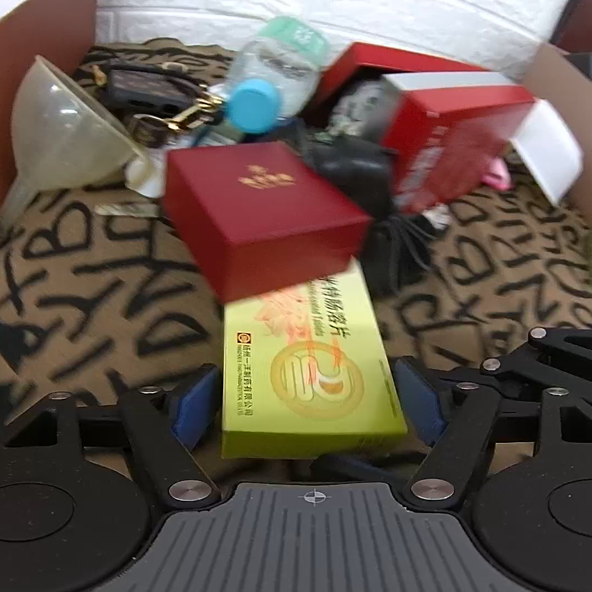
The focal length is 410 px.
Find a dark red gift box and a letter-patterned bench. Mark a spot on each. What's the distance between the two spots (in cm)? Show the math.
Dark red gift box: at (262, 211), depth ≈ 15.8 cm
Letter-patterned bench: at (19, 317), depth ≈ 15.9 cm
Difference in the image plane ≈ 12.8 cm
Depth difference = 15.9 − 15.8 = 0.1 cm
Straight-line distance = √(difference in the image plane² + depth difference²) = √(12.8² + 0.1²) = 12.8 cm
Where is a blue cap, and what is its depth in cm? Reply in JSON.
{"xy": [253, 106], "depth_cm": 21.7}
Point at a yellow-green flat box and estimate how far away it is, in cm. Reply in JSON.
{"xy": [312, 372], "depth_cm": 14.1}
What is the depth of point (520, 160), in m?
0.377
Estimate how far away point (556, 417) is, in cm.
7.7
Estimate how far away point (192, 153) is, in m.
0.179
